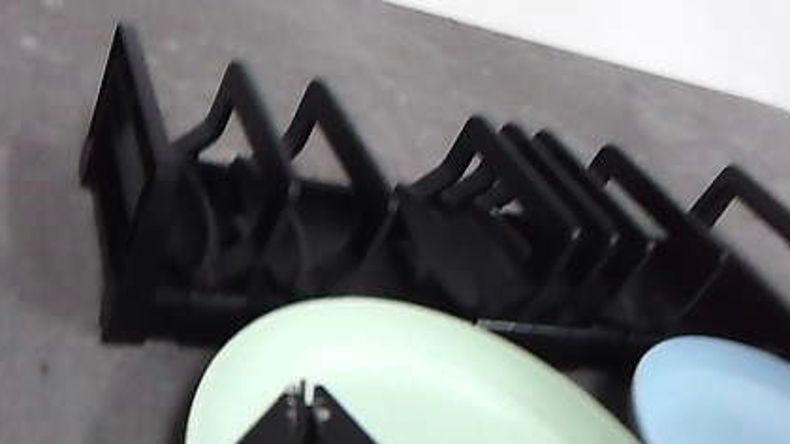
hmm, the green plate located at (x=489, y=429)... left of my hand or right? Right.
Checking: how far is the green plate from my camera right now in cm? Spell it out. Thirty-six centimetres.
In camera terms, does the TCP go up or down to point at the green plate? Down.
